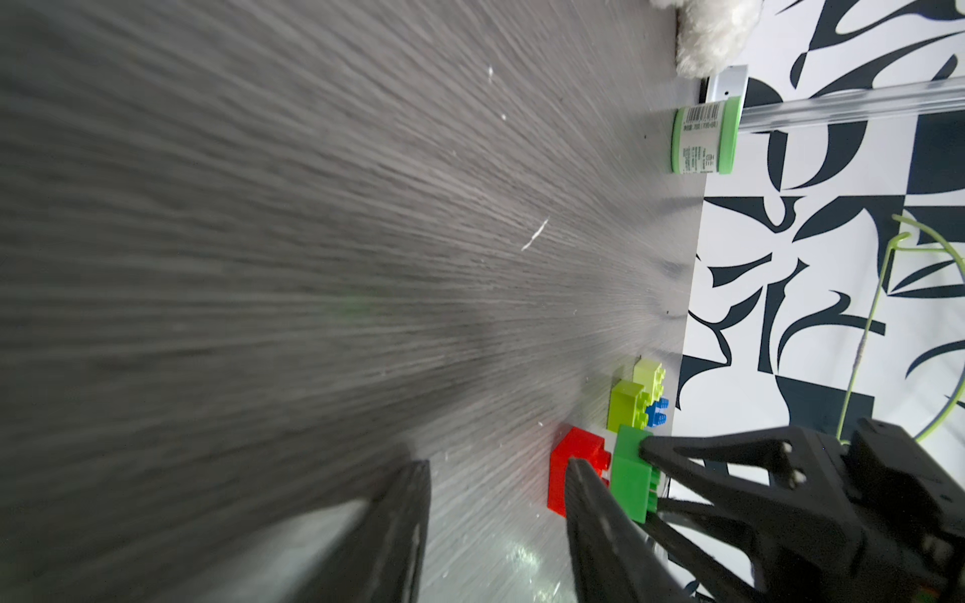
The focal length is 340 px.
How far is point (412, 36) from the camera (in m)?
0.078
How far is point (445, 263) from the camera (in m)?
0.096
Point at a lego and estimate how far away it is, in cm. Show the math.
Position in the image: (635, 476)
Edge pixels: (611, 471), (659, 476)
Size in pixels = √((659 − 611)² + (476 − 471)²) = 48 px
Real size ≈ 2.3 cm
Distance from the camera = focal length × real size ÷ size in pixels = 340 × 2.3 ÷ 48 = 16.3 cm
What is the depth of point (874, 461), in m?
0.135
